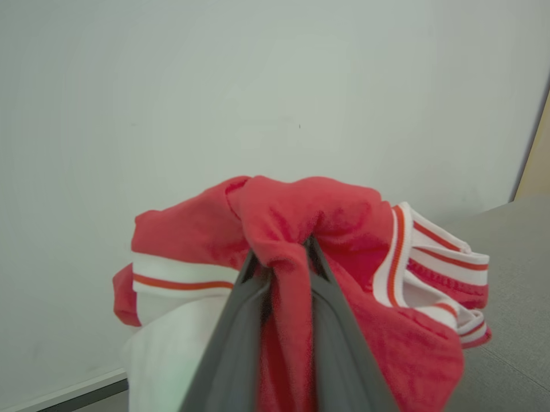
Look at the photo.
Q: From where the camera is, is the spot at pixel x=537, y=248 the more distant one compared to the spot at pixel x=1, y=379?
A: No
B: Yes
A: B: Yes
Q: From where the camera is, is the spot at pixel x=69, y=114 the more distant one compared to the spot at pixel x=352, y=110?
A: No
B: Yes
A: A: No
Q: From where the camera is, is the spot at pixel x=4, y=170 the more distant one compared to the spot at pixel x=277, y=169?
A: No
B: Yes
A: A: No
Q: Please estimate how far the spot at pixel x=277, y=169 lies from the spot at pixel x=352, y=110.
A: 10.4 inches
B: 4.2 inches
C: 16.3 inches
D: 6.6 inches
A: A: 10.4 inches
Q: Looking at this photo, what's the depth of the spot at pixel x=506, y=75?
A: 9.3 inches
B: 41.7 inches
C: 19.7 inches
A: B: 41.7 inches
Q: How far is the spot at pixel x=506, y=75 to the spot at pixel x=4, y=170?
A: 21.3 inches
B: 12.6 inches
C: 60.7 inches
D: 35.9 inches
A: C: 60.7 inches
